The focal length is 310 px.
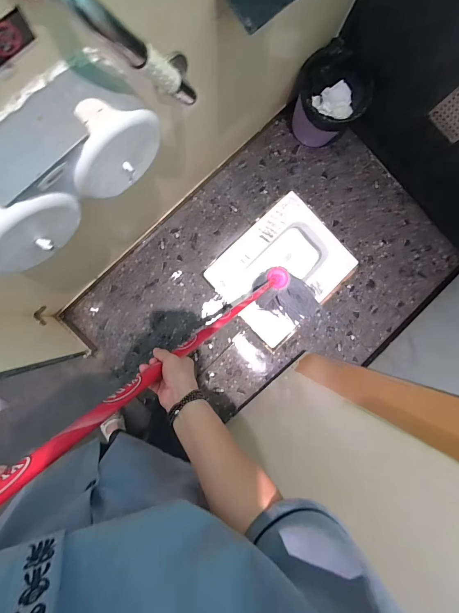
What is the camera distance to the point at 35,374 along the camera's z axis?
1170 mm

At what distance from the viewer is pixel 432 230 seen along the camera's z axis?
1.24 m

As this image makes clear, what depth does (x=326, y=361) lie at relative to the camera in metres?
1.01

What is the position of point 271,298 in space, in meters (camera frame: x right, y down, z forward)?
(0.162, -0.032, 1.199)

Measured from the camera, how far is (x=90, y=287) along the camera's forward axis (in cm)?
113.0

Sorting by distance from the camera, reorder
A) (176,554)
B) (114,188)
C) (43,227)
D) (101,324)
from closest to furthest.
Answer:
(176,554)
(43,227)
(114,188)
(101,324)

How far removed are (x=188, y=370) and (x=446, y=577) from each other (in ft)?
1.30

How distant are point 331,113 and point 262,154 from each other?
0.908 ft

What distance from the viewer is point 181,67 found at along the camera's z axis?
0.59 meters

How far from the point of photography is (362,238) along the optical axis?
4.078ft

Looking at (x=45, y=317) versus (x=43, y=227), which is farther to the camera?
(x=45, y=317)

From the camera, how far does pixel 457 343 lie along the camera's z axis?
0.95 m

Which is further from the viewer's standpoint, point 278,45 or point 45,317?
point 45,317

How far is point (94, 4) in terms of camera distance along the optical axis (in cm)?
33.8

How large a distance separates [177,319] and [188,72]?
0.77 m

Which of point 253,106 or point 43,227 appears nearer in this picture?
point 43,227

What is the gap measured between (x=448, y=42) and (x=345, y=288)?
761mm

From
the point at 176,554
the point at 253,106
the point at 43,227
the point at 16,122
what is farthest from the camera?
the point at 253,106

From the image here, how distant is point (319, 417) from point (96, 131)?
0.73 meters

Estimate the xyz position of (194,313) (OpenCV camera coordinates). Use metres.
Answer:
(-0.134, 0.026, 1.188)

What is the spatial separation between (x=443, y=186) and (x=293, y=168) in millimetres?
544

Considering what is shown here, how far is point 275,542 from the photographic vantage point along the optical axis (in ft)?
0.95

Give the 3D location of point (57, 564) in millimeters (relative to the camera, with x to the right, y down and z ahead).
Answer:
(-105, 157, 190)
